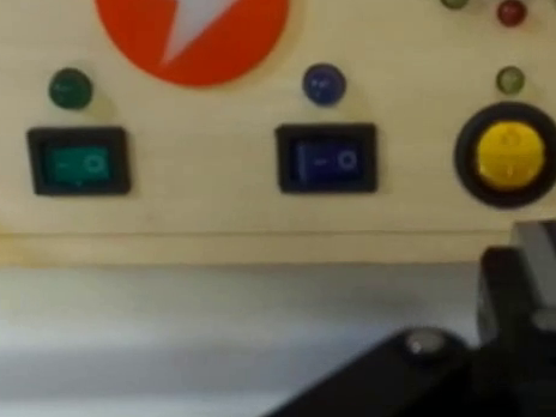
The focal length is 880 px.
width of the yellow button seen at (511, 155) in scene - 0.6 in.
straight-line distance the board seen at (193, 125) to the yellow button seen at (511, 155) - 2.6 in.
